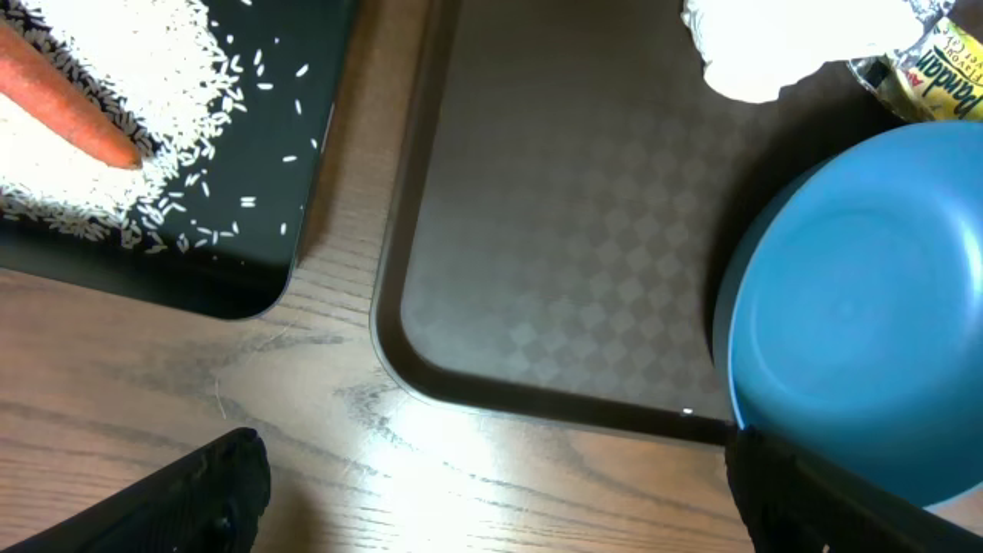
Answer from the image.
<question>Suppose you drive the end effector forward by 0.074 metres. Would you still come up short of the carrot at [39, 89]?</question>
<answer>Yep.</answer>
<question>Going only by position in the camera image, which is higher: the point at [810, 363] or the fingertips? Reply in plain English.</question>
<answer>The point at [810, 363] is higher in the camera image.</answer>
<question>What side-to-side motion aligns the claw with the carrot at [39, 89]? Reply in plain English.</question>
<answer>Compared with the fingertips, the carrot at [39, 89] sits off to the side by 193 millimetres to the left.</answer>
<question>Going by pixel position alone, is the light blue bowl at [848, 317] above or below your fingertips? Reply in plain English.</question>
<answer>The light blue bowl at [848, 317] appears above the fingertips in the shot.</answer>
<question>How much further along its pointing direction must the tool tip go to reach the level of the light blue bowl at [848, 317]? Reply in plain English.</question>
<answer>Looking down the gripper's axis, the fingertips are behind the light blue bowl at [848, 317] by 185 millimetres.</answer>
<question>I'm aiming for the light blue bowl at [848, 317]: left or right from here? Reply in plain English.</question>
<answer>Relative to my fingers, the light blue bowl at [848, 317] is on my right.</answer>
